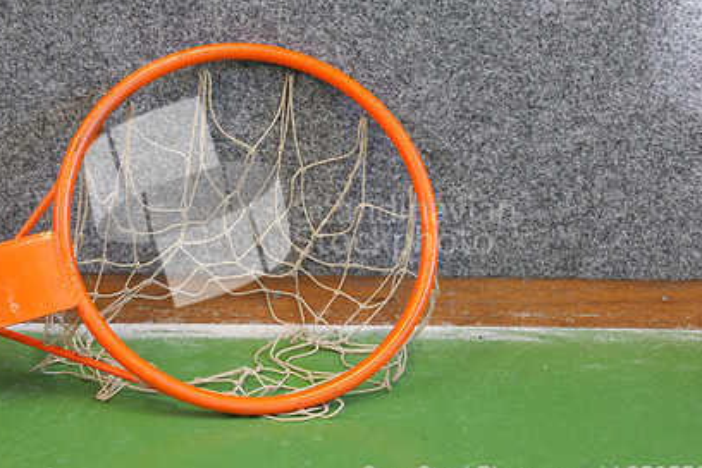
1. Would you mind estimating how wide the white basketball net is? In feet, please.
1.6 feet
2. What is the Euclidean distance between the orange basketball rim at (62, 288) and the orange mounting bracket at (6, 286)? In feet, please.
0.2 feet
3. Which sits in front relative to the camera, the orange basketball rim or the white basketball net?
The orange basketball rim
